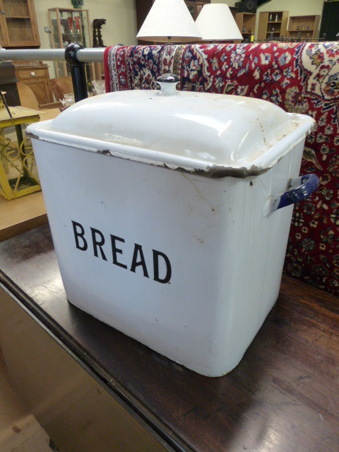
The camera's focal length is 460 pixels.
Taking its longest dimension, the enamel lid seen at (180, 129) measures about 39.2 cm.
The enamel lid seen at (180, 129) lies at roughly 63.7 cm from the camera.
